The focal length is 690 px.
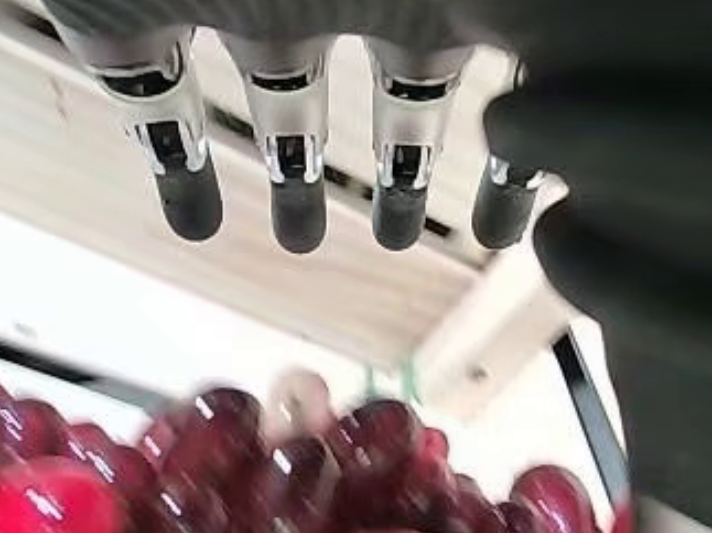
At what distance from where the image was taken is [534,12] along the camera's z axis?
5.9 cm

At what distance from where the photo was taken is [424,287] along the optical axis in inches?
10.75

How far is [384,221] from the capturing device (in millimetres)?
166

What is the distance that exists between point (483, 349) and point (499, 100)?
0.197 m

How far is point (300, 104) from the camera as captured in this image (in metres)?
0.136

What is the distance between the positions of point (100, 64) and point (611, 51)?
0.230 ft

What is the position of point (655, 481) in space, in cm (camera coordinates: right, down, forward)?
(2.7, 2.0, 6.1)

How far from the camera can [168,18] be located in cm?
8.7

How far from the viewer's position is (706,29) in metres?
0.051

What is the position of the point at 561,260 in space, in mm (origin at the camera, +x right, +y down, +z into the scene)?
(19, 0, 66)

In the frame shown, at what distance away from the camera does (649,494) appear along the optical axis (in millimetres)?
62

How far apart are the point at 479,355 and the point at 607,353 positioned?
0.199m

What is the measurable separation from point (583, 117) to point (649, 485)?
0.109ft

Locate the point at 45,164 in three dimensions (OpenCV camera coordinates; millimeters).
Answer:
(-107, -34, 247)

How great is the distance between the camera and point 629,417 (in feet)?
0.206

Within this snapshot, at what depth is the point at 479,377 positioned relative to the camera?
0.263 m
